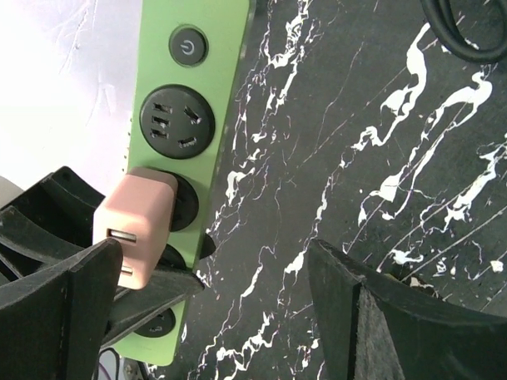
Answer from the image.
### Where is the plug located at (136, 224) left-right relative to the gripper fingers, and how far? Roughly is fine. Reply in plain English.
From here, 33mm to the left.

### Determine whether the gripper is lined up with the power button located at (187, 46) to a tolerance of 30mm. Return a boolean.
False

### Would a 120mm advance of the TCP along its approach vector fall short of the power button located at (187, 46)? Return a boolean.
False

